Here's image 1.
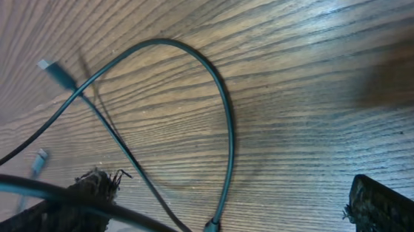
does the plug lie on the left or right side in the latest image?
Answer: left
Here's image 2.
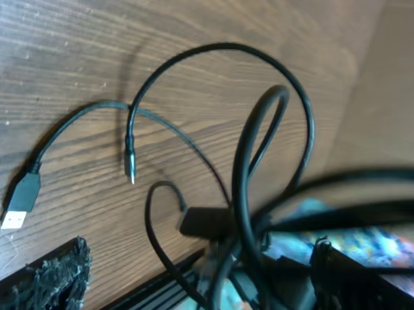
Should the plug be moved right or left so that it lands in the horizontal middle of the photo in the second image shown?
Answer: right
